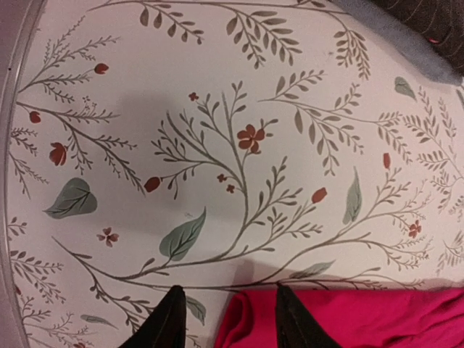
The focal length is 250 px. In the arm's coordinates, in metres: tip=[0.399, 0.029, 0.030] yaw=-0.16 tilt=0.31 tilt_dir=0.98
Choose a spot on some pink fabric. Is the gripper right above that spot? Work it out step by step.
Pink fabric: at (402, 318)
Spot straight below the gripper: (222, 260)
Offset right in the image ≈ 0.139 m
Offset up in the image ≈ -0.073 m
Image right, in the arm's axes = (cos(yaw), sin(yaw)) = (cos(-0.16), sin(-0.16)) = (0.987, -0.159)
Image up, in the arm's axes = (-sin(yaw), cos(yaw)) = (0.159, 0.987)
Move = offset right × image right + offset up × image up = 0.139 × (0.987, -0.159) + (-0.073) × (0.159, 0.987) = (0.126, -0.094) m
Goal = tip + move = (0.399, 0.029) + (0.126, -0.094) = (0.525, -0.065) m
Distance to move = √(0.126² + (-0.094)²) = 0.157 m
Lined up (within 0.02 m)? 0.157 ≥ 0.02, so no
